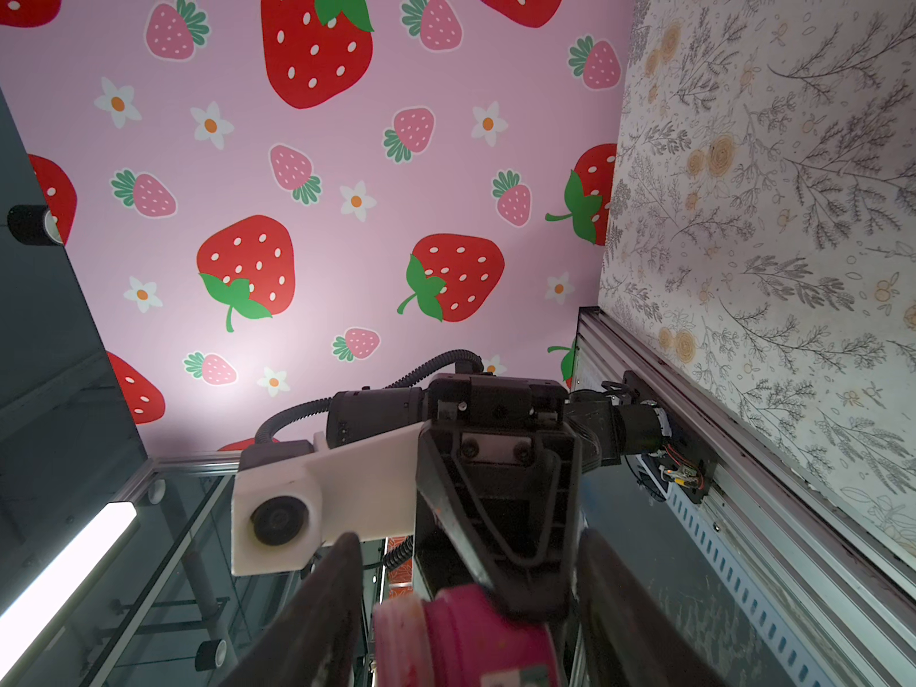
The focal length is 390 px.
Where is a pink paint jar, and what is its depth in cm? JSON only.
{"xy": [447, 642], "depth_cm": 8.4}
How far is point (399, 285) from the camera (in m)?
0.744
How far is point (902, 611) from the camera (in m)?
0.267
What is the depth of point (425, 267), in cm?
73.7
